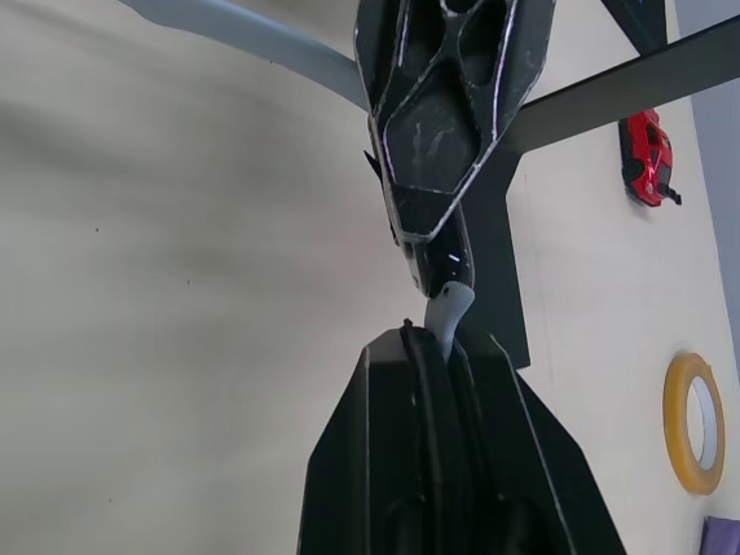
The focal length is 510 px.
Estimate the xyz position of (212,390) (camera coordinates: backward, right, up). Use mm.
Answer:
(-146, -45, -32)

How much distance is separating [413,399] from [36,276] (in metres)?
0.101

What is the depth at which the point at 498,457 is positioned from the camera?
0.061 metres

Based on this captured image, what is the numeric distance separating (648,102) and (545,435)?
0.190m

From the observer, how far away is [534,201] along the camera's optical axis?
0.304m

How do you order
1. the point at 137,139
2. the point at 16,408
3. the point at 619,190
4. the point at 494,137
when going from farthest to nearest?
1. the point at 619,190
2. the point at 137,139
3. the point at 16,408
4. the point at 494,137

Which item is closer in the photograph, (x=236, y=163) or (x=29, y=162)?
(x=29, y=162)

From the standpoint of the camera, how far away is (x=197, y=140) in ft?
0.513

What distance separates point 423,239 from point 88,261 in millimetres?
95

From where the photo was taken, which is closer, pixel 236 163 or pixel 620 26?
pixel 236 163

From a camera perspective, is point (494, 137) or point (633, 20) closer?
point (494, 137)

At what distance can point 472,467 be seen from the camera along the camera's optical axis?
0.061 m

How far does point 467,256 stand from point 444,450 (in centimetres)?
3.2

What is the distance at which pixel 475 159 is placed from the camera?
0.244ft

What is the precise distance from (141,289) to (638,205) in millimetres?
415

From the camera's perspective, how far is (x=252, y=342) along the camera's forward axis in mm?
158

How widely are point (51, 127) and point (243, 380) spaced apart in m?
0.085

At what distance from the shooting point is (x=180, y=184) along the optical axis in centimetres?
15.0

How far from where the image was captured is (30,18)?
0.130 m

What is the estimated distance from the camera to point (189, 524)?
0.135 meters

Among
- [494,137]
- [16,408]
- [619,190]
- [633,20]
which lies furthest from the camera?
[633,20]

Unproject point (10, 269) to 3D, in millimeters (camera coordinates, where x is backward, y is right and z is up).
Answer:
(-117, -83, 2)

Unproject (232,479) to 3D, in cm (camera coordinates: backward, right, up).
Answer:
(-14.6, -4.0, -5.8)
